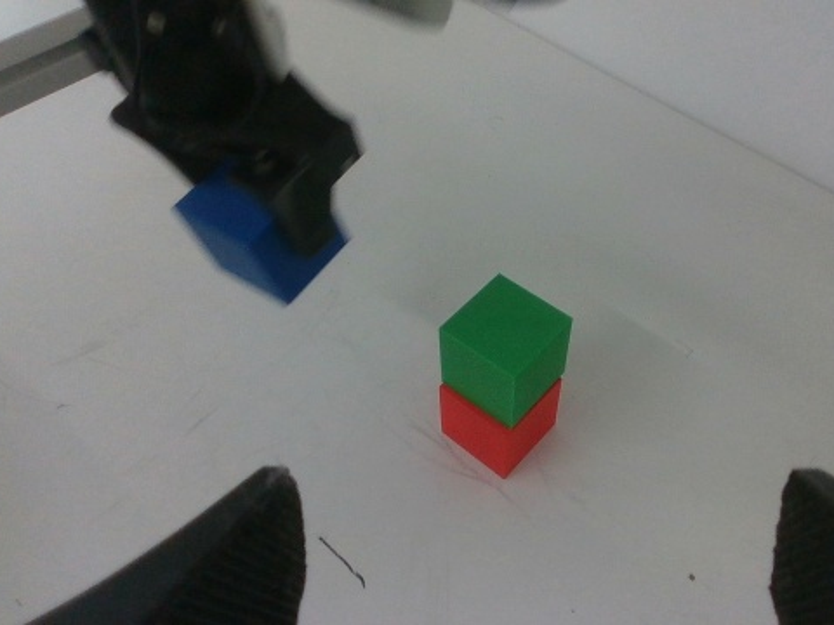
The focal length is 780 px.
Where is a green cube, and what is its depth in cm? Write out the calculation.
Pixel: (508, 332)
Edges: (467, 399), (538, 298)
Size in the image = √((538 - 467)² + (399 - 298)²) = 123 px
Physical size ≈ 6.8 cm
Distance from the camera = focal length × physical size / size in the image = 780 × 6.8 / 123 = 43.1 cm
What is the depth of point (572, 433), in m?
0.492
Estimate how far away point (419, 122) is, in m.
0.660
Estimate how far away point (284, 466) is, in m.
0.470
